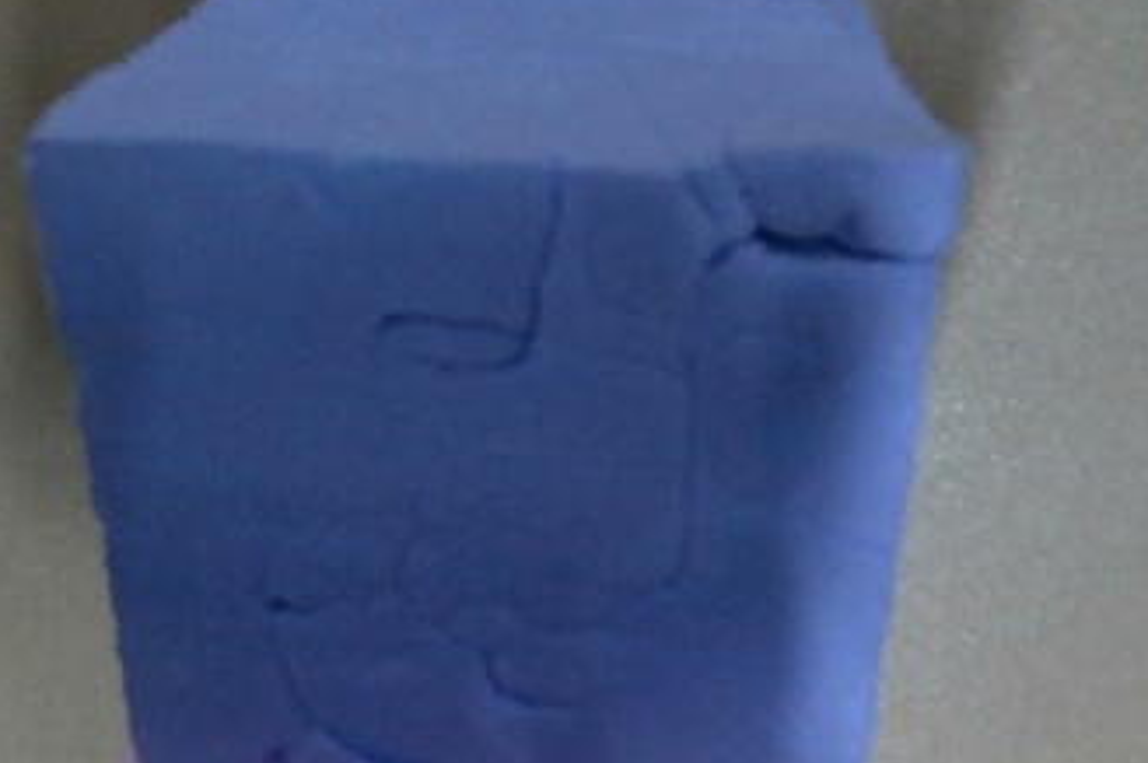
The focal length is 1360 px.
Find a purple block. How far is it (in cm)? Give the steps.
Pixel: (491, 295)
Endpoints: (78, 367), (917, 407)
Size in the image = √((917 - 78)² + (407 - 367)²) = 840 px
True size ≈ 5.7 cm
Depth = focal length · true size / size in the image = 1360 · 5.7 / 840 = 9.2 cm
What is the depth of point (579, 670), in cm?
10.2
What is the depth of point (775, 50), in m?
0.11
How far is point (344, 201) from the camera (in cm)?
8.5
